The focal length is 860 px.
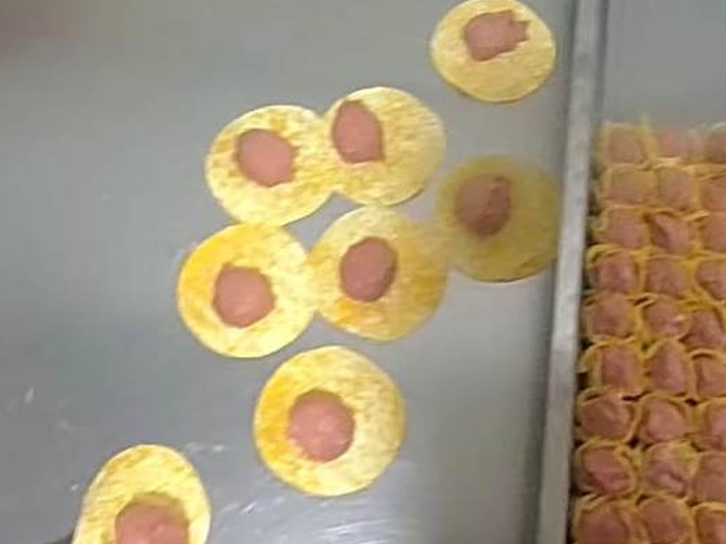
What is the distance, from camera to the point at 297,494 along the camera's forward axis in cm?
50.0

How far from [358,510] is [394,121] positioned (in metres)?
0.245

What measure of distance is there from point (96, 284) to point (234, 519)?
168 mm

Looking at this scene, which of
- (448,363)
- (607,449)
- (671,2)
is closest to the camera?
(607,449)

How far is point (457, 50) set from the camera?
58.3 centimetres

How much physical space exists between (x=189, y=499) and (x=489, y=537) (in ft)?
0.555

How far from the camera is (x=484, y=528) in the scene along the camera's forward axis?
1.605 feet

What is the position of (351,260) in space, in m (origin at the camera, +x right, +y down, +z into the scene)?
(-0.005, -0.007, 0.522)

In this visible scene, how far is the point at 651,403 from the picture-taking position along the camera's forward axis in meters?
0.472

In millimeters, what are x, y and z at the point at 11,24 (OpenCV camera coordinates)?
(-292, -210, 742)

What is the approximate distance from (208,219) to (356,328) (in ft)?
0.426

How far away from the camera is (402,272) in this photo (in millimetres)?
537

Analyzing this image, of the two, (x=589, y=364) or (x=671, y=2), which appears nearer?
(x=589, y=364)

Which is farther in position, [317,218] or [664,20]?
[664,20]

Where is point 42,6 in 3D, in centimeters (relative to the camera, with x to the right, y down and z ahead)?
(-27.3, -23.1, 75.7)

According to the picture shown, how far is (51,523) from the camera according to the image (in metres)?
0.508

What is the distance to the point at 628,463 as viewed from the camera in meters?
0.466

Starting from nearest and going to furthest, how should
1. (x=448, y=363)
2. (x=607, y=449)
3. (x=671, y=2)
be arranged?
(x=607, y=449) < (x=448, y=363) < (x=671, y=2)

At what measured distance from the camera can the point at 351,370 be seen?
51.9 cm

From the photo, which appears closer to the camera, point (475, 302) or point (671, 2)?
point (475, 302)

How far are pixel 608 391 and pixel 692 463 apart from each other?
5.9 centimetres

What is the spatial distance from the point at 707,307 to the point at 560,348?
0.095 metres

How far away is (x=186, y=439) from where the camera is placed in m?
0.517
